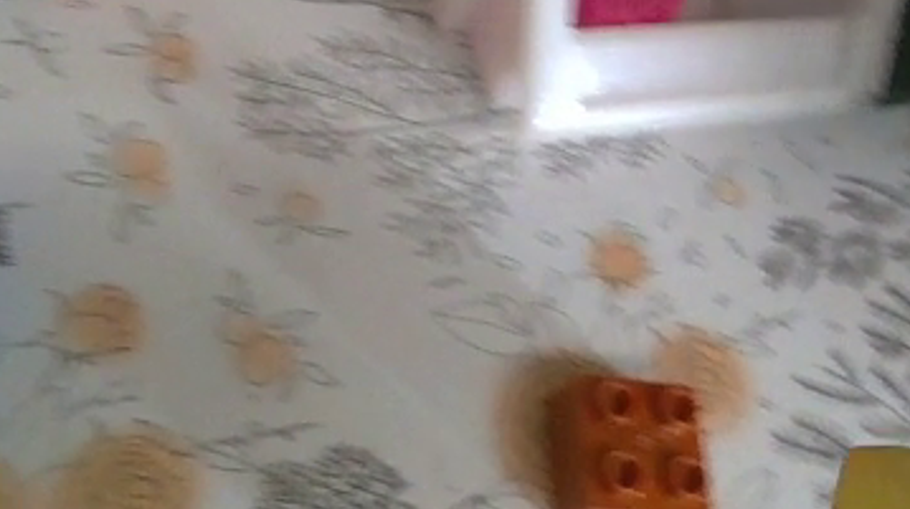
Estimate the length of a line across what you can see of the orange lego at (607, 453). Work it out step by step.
Real span ~ 3.5 cm
Endpoints: (551, 453), (703, 453)
Apparent span = 703 - 551 = 152 px
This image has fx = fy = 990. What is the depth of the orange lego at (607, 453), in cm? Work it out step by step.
Depth = focal length * real span / apparent span = 990 * 3.5 / 152 = 22.8 cm
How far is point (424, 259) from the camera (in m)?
0.259
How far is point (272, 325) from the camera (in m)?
0.238
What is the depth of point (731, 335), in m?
0.272
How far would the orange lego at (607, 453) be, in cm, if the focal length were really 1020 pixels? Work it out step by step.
Depth = focal length * real span / apparent span = 1020 * 3.5 / 152 = 23.5 cm
